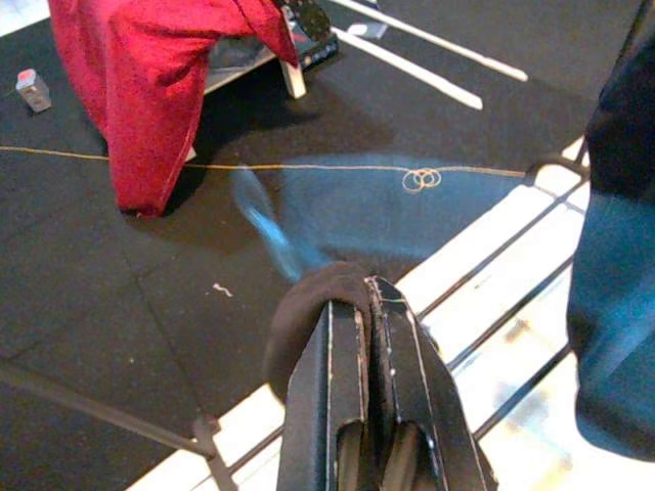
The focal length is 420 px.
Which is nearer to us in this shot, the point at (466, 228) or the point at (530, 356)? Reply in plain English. The point at (530, 356), by the look of it.
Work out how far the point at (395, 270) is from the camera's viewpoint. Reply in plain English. 39.4 in or so.
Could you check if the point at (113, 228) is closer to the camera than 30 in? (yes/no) no
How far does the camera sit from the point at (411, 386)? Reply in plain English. 2.7 in, roughly.
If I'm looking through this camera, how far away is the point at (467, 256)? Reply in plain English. The camera is 39.0 in from the point at (467, 256).
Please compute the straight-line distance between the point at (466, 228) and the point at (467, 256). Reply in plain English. About 3.2 in, straight-line.
